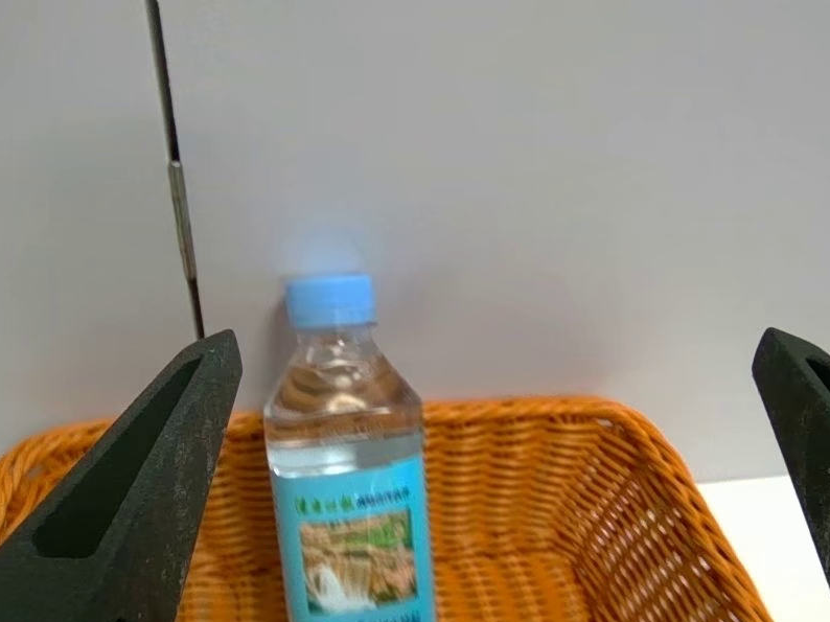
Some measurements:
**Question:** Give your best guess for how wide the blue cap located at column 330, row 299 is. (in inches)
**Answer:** Something like 0.8 inches.

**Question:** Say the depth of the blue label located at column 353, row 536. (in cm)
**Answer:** The blue label located at column 353, row 536 sits about 24.6 centimetres away.

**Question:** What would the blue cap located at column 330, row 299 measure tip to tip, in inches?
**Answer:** around 1.3 inches

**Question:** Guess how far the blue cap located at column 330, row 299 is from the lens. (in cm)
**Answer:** 25.4 centimetres or so.

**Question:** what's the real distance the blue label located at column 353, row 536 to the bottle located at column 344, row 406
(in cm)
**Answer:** About 4.8 centimetres apart.

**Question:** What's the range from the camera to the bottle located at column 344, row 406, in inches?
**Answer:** The camera is 9.6 inches from the bottle located at column 344, row 406.

